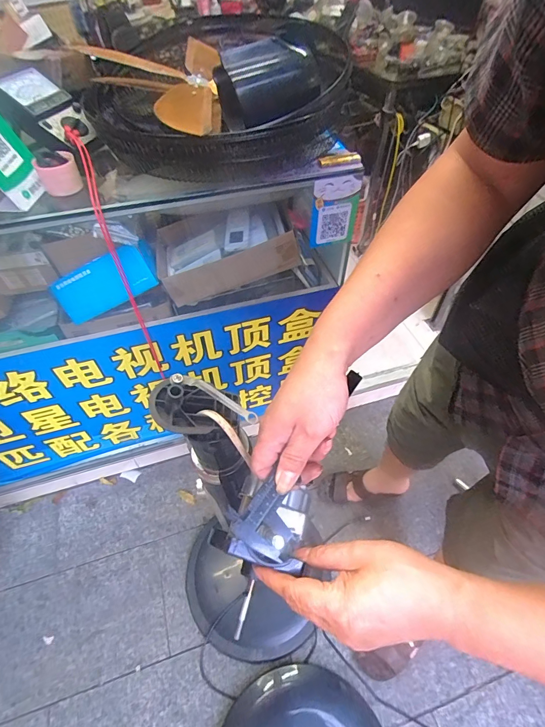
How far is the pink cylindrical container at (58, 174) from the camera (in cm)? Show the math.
Opposite edges: (51, 154), (68, 196)
Physical span ≈ 8.3 cm
Apparent span = √((68 − 51)² + (196 − 154)²) = 45 px
Focal length ≈ 360 px
Distance from the camera = focal length × physical span / apparent span = 360 × 8.3 / 45 = 66.4 cm
